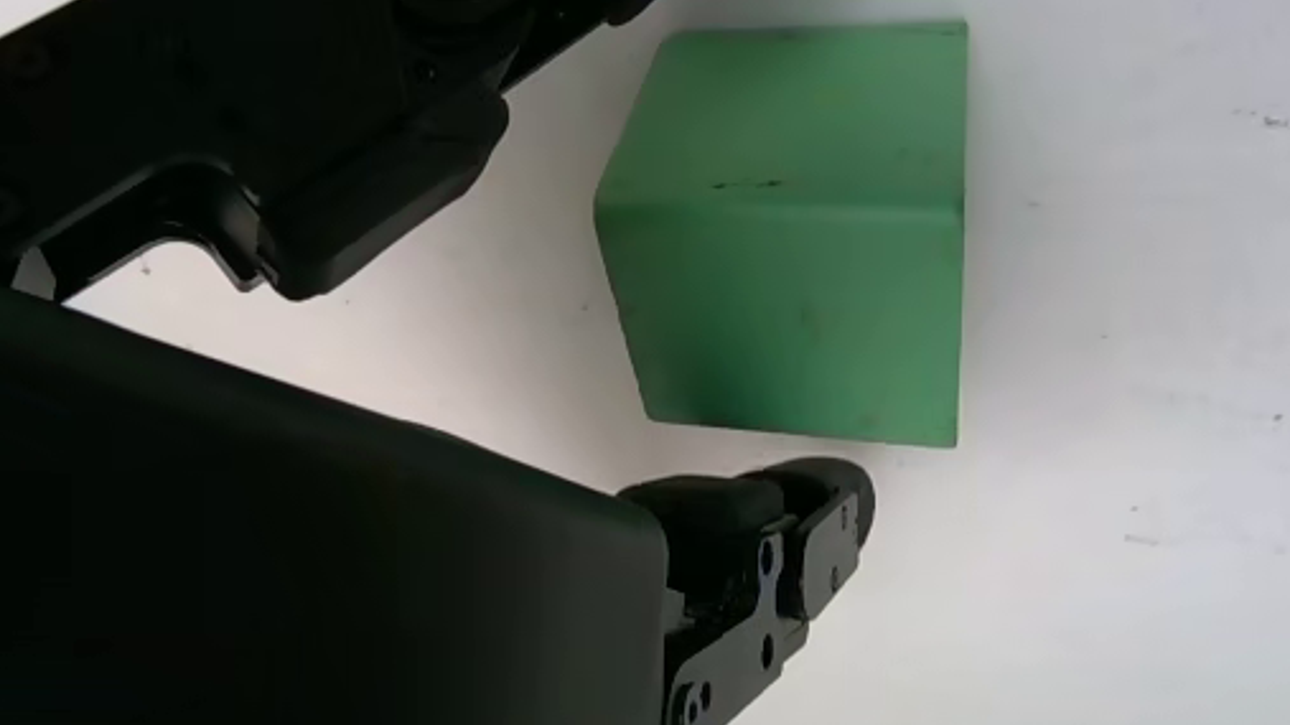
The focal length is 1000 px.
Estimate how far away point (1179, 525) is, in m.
0.221
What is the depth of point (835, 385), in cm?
15.1
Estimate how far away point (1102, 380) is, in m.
0.198
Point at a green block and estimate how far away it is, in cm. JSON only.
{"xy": [800, 227], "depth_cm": 13.4}
